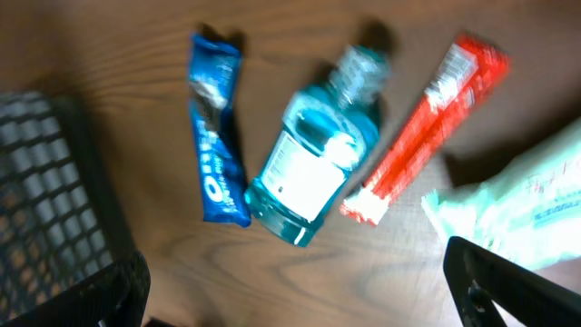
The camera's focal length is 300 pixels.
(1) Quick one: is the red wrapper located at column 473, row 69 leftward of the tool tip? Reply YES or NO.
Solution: NO
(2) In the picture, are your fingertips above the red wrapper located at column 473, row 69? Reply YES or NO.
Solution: NO
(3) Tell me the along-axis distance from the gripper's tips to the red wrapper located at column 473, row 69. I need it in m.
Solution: about 0.122m
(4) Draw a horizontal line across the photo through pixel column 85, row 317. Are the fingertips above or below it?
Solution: above
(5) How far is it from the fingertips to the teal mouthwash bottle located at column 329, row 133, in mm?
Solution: about 133mm
